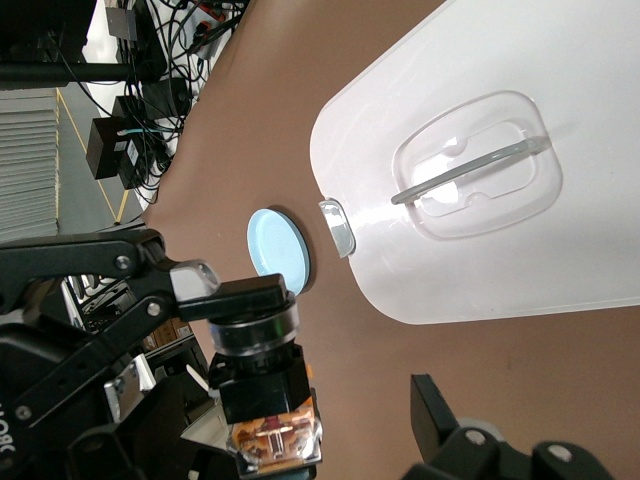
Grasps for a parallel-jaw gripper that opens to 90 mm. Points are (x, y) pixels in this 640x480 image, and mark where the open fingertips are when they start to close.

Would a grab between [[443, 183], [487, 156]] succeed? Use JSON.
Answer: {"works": false, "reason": "too_narrow"}

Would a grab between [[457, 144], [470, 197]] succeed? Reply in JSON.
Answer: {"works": true}

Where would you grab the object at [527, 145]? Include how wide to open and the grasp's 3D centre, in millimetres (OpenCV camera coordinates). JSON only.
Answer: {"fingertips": [[455, 154], [468, 189]], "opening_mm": 29, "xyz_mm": [105, -52, 291]}

